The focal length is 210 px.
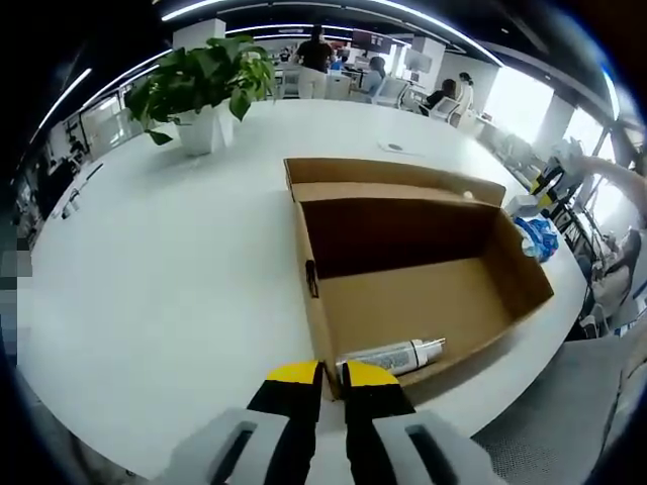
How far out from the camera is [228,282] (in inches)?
8.75

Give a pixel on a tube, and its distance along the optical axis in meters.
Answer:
(393,355), 0.167 meters

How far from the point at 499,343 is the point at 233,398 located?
32.8 centimetres

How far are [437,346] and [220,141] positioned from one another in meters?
0.57

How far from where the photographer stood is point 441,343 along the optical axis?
0.18 meters

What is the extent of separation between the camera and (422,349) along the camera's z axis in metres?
0.17

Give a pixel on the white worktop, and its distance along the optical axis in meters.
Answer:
(173,274), 0.216 meters

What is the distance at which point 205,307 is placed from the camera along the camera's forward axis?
201mm

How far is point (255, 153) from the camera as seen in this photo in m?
0.40

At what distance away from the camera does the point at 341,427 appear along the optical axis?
0.15m

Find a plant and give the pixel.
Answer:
(201, 86)

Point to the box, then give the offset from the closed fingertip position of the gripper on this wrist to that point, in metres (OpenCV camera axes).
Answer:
[425, 294], offset (0.114, -0.013, 0.116)

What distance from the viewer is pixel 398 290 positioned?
24.0 centimetres

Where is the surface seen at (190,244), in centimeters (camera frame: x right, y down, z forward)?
(-19.7, -2.7, 24.5)

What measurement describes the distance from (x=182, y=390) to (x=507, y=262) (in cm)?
43.7

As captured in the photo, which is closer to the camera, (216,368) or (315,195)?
(216,368)

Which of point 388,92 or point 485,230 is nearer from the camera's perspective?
point 485,230

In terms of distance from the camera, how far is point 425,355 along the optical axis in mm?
171

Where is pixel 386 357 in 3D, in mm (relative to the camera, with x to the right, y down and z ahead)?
(45, 80, 166)

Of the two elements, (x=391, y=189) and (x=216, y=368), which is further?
(x=391, y=189)

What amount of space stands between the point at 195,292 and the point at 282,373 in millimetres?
182
